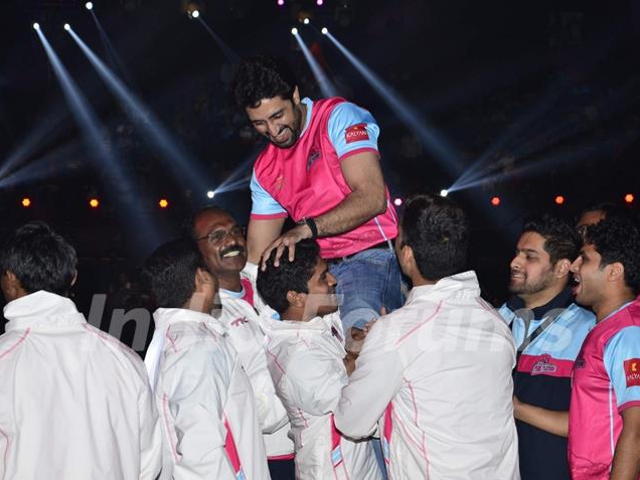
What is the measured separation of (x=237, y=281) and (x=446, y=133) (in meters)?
9.19

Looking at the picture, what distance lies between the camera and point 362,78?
13.7m

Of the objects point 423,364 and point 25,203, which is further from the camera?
point 25,203

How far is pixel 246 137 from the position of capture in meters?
12.6

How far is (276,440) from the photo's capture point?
14.4ft

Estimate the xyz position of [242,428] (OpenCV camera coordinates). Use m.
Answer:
(-0.32, 0.77, 3.49)

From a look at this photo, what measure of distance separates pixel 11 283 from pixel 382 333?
139 centimetres

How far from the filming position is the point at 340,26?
13677 millimetres

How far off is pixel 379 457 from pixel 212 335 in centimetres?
110

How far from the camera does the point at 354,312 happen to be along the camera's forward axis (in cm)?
380

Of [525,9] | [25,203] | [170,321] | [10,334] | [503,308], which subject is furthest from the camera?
[525,9]

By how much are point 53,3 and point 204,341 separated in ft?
36.1

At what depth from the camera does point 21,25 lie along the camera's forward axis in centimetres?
1307

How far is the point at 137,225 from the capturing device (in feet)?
38.3

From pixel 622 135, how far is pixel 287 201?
9592 mm

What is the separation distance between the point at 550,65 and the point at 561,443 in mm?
11005

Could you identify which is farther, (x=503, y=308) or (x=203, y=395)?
(x=503, y=308)

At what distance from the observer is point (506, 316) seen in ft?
13.8

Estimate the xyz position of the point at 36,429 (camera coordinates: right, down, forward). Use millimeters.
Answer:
(-977, 653, 2927)

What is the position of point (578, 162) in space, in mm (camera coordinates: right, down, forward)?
(3778, -1134, 12340)

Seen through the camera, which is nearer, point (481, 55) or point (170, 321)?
point (170, 321)

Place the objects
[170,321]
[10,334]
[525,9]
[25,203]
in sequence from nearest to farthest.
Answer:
1. [10,334]
2. [170,321]
3. [25,203]
4. [525,9]

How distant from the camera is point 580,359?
338 cm
